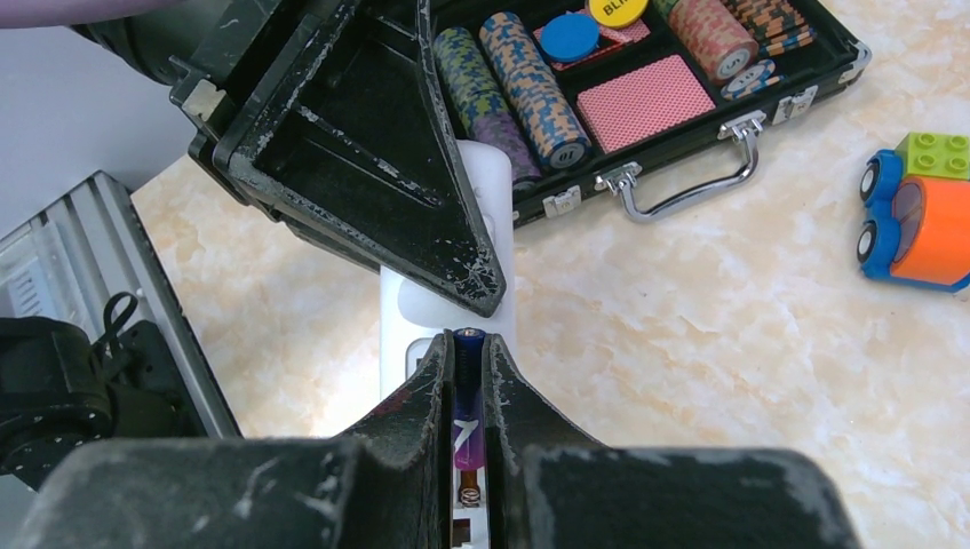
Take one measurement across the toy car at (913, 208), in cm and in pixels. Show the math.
Actual size ≈ 10.0 cm
Opposite edges: (913, 133), (913, 285)
Size in pixels = 285 - 133 = 152 px
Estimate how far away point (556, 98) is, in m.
0.376
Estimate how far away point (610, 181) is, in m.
0.354
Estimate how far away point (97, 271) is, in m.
0.470
